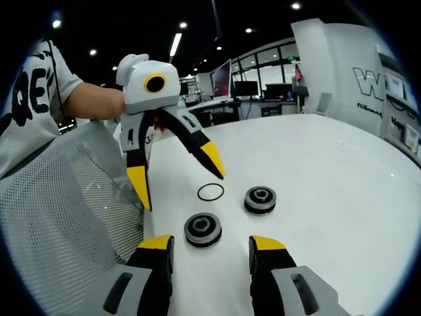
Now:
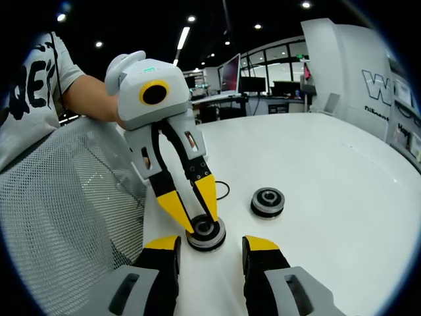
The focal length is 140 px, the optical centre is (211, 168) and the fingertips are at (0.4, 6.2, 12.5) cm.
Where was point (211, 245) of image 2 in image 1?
[208, 241]
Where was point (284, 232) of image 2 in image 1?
[278, 228]
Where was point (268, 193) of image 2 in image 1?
[259, 191]
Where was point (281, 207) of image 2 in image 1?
[273, 203]
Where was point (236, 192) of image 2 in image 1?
[230, 192]
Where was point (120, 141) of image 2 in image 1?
[118, 150]
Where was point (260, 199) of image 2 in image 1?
[252, 197]
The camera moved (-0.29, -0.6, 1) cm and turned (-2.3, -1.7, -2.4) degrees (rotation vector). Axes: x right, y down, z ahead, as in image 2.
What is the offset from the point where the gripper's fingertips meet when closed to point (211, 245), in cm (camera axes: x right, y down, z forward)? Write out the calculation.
Match in image 1: (208, 241)
Lens distortion: too large to triangulate
Estimated depth ≈ 11.9 cm
Right of the camera ≈ 0.0 cm
Down from the camera ≈ 7.4 cm
Offset = (right, down, depth) - fingertips = (0.0, 7.4, 11.9) - (0.4, 6.2, 12.5) = (-0.4, 1.2, -0.6) cm
Would the fingertips close on that exact spot? maybe
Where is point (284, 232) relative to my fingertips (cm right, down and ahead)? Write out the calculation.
Match in image 1: (278, 228)
Lens distortion: too large to triangulate
Estimated depth ≈ 13.2 cm
Right of the camera ≈ 8.3 cm
Down from the camera ≈ 7.3 cm
Offset = (right, down, depth) - fingertips = (8.3, 7.3, 13.2) - (0.4, 6.2, 12.5) = (7.9, 1.1, 0.7) cm
Would the fingertips close on that exact spot? no
